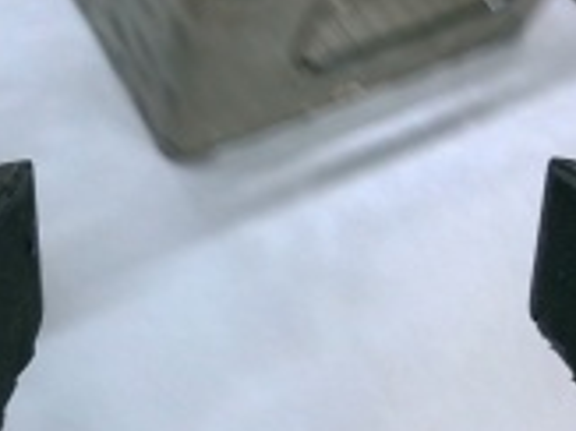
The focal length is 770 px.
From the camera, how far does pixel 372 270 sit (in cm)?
22.9

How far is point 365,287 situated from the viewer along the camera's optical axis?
225 millimetres

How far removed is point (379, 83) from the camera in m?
0.254

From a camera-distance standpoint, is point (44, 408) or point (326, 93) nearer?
point (44, 408)

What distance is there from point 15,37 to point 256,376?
5.23 inches

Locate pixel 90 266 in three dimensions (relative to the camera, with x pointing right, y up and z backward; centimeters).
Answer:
(-5.5, -1.4, -20.9)

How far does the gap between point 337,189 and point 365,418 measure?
0.070m

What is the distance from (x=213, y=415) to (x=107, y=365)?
3.0 centimetres

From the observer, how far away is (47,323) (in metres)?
0.199

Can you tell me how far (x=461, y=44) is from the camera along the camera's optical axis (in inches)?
10.36

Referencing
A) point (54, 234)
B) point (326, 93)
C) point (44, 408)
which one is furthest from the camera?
point (326, 93)

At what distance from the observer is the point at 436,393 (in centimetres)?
21.5

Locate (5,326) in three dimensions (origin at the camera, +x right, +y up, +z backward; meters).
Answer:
(-0.032, -0.013, -0.086)

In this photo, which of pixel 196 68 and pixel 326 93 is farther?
pixel 326 93

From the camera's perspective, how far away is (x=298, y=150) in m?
0.243

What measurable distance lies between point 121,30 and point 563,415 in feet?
0.542

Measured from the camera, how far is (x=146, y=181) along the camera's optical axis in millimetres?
225

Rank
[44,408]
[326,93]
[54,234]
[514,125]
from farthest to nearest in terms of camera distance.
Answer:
[514,125] > [326,93] > [54,234] > [44,408]

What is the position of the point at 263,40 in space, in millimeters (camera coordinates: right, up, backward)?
(-6, 44, -190)

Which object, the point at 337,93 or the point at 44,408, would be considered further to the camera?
the point at 337,93

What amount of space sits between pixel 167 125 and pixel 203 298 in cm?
5.0

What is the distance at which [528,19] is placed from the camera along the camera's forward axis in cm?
27.6
